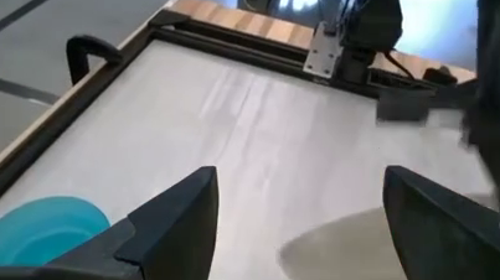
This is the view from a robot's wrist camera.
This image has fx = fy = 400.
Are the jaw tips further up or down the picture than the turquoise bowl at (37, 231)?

Up.

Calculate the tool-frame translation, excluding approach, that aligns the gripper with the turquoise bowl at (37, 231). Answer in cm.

23.7 cm left; 18.7 cm down.

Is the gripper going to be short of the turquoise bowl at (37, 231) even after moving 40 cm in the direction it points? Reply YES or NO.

NO.

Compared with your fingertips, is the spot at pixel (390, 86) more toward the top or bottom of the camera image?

Top.

